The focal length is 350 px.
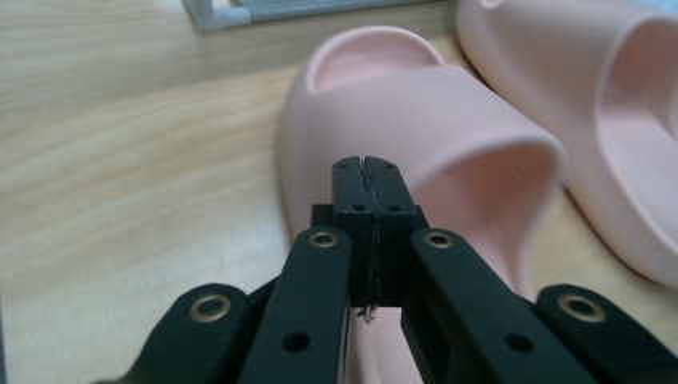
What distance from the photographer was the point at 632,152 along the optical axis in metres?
0.214

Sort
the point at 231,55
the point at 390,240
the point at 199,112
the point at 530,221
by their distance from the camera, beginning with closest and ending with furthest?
the point at 390,240
the point at 530,221
the point at 199,112
the point at 231,55

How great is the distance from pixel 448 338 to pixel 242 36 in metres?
0.231

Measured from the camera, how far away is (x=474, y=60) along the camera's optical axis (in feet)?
0.864

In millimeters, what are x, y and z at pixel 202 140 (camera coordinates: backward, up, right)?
(-185, 28, -73)

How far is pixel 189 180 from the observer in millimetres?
172

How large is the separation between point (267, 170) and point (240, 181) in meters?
0.016

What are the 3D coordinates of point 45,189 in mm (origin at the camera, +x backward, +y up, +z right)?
(-155, 1, -132)

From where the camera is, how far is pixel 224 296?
6.4 cm

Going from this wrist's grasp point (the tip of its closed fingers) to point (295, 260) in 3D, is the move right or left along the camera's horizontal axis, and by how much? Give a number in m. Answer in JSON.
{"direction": "left", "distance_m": 0.019}

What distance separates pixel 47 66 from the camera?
0.612 ft

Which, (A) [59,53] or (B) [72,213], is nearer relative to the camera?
(B) [72,213]

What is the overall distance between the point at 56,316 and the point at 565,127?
0.919 ft

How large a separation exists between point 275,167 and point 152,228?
6.6cm

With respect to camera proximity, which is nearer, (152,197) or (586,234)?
(152,197)

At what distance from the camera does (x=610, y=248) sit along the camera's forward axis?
0.211m

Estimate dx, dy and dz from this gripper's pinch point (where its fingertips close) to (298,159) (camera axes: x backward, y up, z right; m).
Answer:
(-0.053, 0.018, -0.029)

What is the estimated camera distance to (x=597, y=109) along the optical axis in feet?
0.673

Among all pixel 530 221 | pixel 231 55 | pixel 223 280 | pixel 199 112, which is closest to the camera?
pixel 223 280

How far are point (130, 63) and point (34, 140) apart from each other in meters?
0.066

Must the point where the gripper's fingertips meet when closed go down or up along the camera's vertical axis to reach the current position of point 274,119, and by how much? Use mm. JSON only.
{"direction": "up", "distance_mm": 45}

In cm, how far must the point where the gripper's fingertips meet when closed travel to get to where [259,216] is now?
7.7

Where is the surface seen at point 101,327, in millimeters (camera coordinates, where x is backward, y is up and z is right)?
(-134, -52, -92)

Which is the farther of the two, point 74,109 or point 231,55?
point 231,55

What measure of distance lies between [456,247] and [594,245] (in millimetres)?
187

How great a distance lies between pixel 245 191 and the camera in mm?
176

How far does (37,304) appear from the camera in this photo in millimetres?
133
